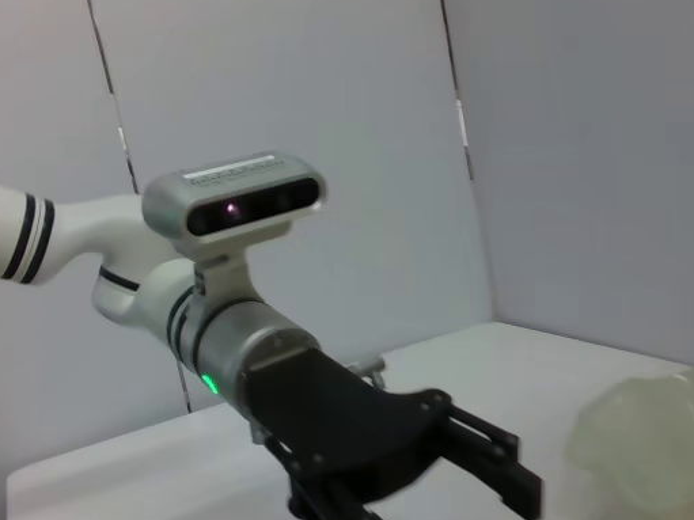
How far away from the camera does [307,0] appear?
36.45 inches

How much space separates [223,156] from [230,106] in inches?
2.18

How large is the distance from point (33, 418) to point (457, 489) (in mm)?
488

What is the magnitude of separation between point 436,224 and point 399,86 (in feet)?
0.57

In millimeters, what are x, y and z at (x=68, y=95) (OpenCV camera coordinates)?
(-286, -169, 846)

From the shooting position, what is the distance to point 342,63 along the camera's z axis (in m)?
0.95

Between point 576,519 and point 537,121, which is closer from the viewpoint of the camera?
point 576,519

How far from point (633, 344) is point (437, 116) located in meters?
0.35

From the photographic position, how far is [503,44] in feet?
2.94

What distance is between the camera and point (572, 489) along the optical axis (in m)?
0.57

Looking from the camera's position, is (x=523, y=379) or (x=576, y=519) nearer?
(x=576, y=519)

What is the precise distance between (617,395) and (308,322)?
0.47 meters

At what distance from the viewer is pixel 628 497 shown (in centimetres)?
46.0

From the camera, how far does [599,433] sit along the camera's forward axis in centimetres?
54.7

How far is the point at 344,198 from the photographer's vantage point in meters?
0.97

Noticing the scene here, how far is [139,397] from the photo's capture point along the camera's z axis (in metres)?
0.91

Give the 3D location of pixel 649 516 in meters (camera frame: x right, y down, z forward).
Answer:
(0.163, 0.139, 0.449)

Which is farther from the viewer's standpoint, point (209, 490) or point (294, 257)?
point (294, 257)

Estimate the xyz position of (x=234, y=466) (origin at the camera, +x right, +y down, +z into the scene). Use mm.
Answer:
(-102, 187, 740)

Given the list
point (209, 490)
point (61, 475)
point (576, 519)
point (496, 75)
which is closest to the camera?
point (576, 519)

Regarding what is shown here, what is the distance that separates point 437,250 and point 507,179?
0.419 ft

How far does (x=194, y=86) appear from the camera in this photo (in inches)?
35.09

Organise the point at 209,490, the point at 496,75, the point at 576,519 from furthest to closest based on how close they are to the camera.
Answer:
1. the point at 496,75
2. the point at 209,490
3. the point at 576,519
